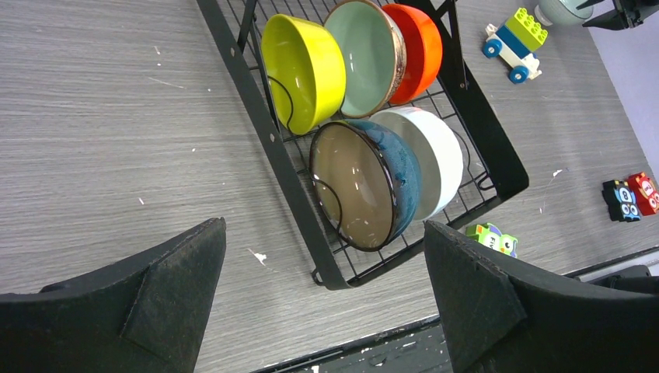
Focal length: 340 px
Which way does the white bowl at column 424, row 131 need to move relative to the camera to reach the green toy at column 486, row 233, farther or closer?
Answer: farther
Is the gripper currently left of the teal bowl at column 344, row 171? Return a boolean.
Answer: true
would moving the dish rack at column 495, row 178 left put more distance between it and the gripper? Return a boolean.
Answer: false
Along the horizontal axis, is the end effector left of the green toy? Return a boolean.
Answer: true
